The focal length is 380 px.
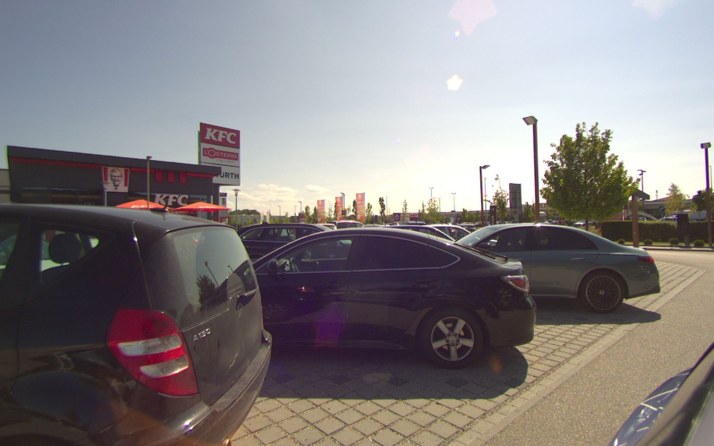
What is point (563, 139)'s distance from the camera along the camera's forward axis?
16134 mm

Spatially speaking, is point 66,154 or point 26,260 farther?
point 66,154

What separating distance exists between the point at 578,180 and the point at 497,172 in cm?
2411

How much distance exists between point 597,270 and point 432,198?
126ft

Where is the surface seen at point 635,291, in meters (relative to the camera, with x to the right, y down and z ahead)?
(4.61, 1.09, 6.34)

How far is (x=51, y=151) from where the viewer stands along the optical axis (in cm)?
2666

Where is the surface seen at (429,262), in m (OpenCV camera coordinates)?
(0.83, 0.44, 4.30)

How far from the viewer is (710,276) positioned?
1054cm

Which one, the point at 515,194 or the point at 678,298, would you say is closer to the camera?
the point at 678,298

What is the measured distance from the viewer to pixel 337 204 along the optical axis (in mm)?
64749

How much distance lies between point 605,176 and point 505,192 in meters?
22.7

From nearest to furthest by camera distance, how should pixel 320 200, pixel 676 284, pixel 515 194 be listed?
pixel 676 284 → pixel 515 194 → pixel 320 200

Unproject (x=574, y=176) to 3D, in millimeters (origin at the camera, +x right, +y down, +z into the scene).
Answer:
(8217, -1705, 14414)

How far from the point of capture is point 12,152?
2523 cm

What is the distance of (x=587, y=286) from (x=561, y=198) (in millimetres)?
9675

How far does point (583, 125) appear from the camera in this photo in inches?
594

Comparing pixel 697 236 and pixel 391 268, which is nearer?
pixel 391 268

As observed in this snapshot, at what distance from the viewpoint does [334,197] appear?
64.8m

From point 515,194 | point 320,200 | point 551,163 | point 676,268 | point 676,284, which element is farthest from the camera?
point 320,200

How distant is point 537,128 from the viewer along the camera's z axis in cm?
1666

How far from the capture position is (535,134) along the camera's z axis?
1663cm

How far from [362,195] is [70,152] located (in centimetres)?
3745

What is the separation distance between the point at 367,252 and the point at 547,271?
363 cm
